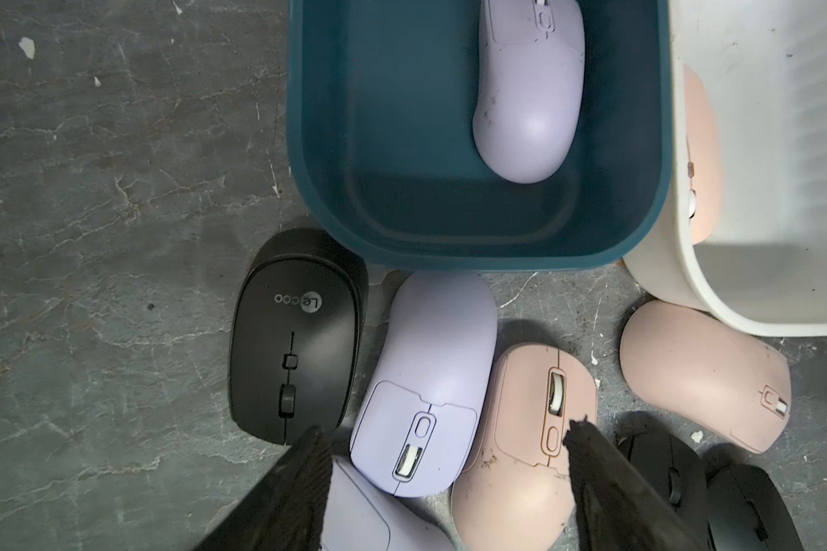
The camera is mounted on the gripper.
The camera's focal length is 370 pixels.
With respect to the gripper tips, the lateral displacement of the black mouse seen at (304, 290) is 67 mm left.
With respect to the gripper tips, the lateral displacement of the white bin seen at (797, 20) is 239 mm right.
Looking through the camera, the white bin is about 251 mm away.
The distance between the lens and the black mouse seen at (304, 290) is 167 mm.
